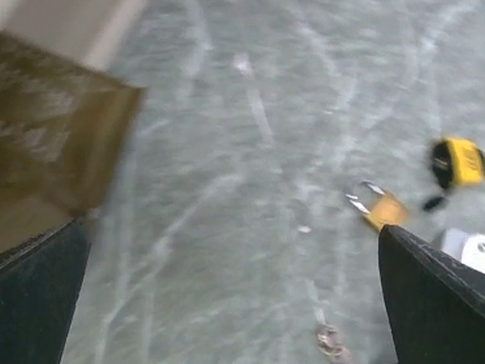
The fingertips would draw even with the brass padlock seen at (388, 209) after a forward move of 18 cm.
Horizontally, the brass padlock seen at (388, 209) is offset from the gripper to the right.
